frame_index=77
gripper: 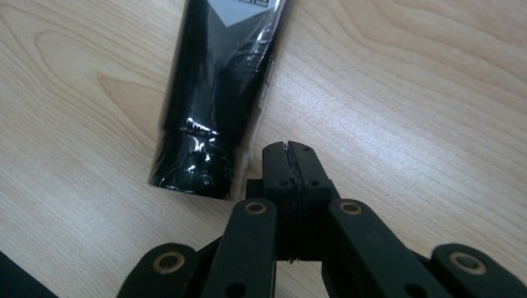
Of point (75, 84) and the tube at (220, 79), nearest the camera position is the tube at (220, 79).
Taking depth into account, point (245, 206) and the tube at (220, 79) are 6 cm apart.
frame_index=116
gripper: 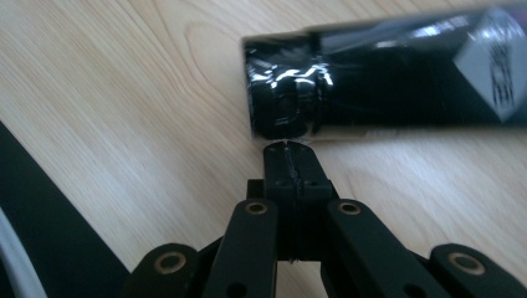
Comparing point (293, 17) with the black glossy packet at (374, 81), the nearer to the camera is the black glossy packet at (374, 81).
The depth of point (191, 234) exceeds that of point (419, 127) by 2 cm.
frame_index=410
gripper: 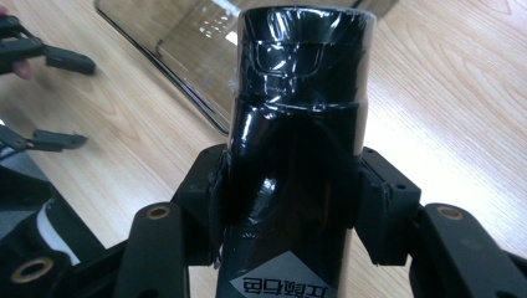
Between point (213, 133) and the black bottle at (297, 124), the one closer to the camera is the black bottle at (297, 124).
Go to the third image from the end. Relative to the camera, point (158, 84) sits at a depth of 14 cm.
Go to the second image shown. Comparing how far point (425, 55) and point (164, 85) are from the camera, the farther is point (164, 85).
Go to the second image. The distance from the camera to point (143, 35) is 13 cm.
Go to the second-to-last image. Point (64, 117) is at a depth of 13 cm.
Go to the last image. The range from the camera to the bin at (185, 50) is 26 cm.
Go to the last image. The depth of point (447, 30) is 22 cm.
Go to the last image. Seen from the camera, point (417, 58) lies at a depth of 22 cm.
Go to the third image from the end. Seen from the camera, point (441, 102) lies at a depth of 14 cm.
